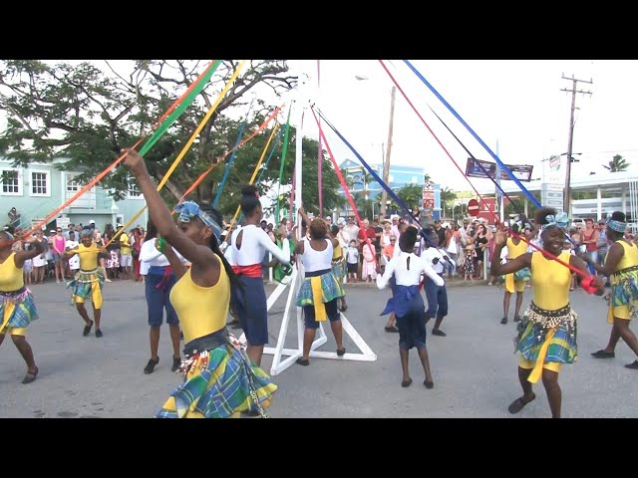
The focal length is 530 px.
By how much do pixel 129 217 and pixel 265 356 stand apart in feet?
98.3

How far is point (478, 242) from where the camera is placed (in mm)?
15328

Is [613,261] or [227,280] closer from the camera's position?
[227,280]

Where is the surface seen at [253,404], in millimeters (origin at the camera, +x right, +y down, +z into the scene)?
(-381, 968, 3111)

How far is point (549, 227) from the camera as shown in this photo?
444 centimetres

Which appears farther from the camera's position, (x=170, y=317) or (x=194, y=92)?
(x=170, y=317)

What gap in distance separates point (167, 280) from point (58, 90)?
498 inches

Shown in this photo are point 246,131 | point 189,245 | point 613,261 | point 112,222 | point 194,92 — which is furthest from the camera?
point 112,222

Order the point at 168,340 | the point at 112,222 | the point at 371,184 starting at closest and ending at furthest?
1. the point at 168,340
2. the point at 112,222
3. the point at 371,184

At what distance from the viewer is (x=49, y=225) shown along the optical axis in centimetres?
2645

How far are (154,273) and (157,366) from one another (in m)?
1.17

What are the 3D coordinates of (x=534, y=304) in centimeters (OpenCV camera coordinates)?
(184, 56, 455)

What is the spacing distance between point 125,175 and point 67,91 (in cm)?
312

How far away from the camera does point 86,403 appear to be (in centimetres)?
525

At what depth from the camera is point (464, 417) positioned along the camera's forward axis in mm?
4777

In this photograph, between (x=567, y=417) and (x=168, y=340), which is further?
(x=168, y=340)

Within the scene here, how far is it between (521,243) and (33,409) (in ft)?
24.1

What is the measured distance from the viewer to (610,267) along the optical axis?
254 inches

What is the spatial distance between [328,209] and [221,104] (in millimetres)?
8364

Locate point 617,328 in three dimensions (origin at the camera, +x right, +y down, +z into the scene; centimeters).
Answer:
(361, 108, 645)

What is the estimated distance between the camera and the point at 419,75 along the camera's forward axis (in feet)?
16.7

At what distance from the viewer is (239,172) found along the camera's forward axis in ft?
55.0

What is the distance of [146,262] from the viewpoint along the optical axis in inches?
230
